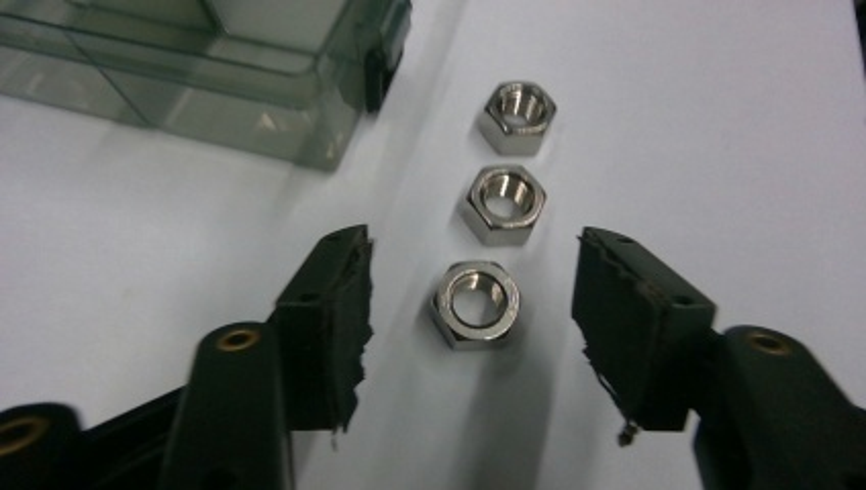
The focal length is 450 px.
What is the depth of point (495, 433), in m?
0.111
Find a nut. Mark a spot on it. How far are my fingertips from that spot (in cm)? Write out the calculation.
Where the fingertips would meet: at (470, 274), depth ≈ 11.4 cm
Nut: at (517, 113), depth ≈ 14.7 cm
Ahead = object depth - fingertip depth = 14.7 - 11.4 = 3.3 cm
Right of the fingertips ≈ 1.8 cm
Down from the fingertips ≈ -5.1 cm
Distance = sqrt(ahead^2 + right^2 + down^2) = sqrt(3.3^2 + 1.8^2 + (-5.1)^2) = 6.3 cm
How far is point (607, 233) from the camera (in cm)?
9.4
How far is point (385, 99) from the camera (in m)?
0.151
